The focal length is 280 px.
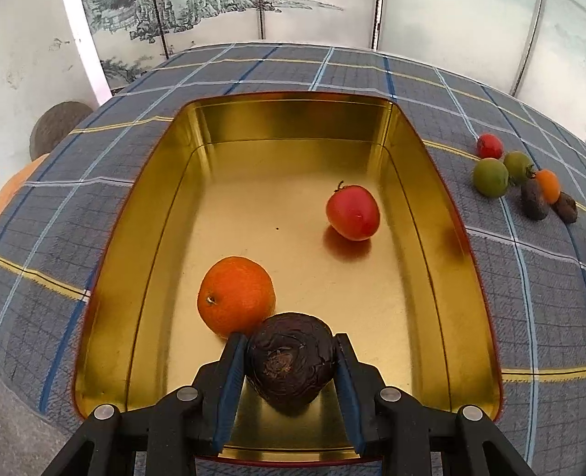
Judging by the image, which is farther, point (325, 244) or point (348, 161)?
point (348, 161)

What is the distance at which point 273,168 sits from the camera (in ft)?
0.72

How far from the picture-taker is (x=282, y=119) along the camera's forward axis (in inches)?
8.90

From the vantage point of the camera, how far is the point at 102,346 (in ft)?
0.34

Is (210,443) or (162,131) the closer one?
(210,443)

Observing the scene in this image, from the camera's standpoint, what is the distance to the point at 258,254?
0.564 ft

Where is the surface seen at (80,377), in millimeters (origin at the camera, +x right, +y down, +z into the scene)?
(-90, 56, 82)

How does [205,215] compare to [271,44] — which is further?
[271,44]

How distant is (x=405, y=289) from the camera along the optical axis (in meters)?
0.16

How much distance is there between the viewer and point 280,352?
0.322ft

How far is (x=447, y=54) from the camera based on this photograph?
2.112 feet

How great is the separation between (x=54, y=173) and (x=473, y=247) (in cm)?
43.6

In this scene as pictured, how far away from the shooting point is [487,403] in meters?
0.08

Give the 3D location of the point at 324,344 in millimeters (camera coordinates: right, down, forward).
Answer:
(12, 40, 100)

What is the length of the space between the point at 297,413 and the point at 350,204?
4.61 inches

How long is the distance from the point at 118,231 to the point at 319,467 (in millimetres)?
156

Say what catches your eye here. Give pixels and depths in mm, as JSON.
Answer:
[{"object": "orange", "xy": [237, 295], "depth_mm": 119}, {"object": "plaid-clothed table", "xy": [57, 214], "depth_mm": 204}, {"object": "gold tin", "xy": [433, 195], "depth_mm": 152}, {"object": "dark wrinkled fruit", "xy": [288, 361], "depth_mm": 96}, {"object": "red tomato", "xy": [353, 212], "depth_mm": 160}]

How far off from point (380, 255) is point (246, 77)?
1.062 feet
